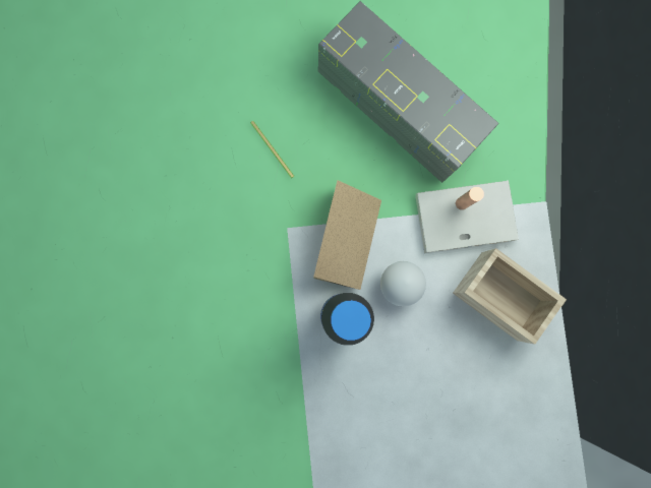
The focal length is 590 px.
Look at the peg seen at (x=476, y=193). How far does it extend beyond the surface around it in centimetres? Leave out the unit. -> 5.2
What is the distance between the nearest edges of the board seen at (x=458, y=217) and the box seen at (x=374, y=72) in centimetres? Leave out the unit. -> 0.8
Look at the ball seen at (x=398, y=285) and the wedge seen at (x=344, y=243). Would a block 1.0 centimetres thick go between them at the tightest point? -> Yes.
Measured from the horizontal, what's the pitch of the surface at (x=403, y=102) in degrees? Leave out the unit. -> 0
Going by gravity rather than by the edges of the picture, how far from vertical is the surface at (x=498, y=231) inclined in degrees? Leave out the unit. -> 90
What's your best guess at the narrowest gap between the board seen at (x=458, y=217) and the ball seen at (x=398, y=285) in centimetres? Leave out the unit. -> 1.9
